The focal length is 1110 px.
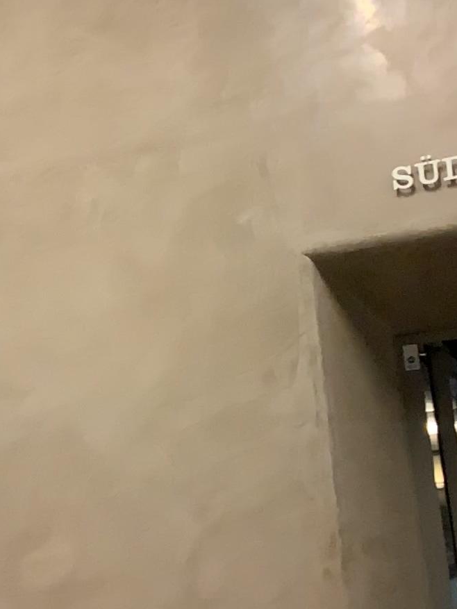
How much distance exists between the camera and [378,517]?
3.59m

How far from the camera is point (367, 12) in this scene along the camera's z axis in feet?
11.9

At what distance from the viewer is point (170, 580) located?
3.44m

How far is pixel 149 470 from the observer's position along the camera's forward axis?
11.6 feet

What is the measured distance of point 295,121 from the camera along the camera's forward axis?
364cm

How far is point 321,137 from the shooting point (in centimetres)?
360

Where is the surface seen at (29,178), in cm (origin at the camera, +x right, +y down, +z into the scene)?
(-71, -45, 390)

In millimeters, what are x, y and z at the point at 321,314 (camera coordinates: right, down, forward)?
(289, 31, 3497)

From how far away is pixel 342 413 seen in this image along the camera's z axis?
349 centimetres

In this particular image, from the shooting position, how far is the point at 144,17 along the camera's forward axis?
389 centimetres

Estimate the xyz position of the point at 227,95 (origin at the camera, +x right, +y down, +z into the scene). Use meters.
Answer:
(0.00, -0.70, 3.73)

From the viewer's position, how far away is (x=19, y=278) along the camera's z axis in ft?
12.6
